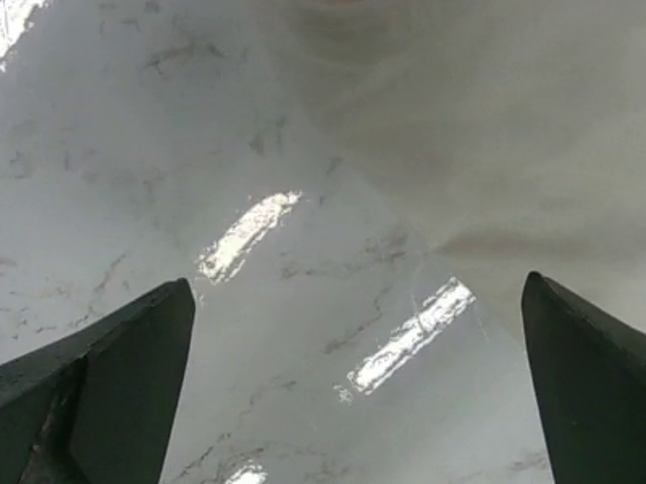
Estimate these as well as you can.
jaw tip to the cream cloth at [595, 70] distance: 9.2 centimetres.
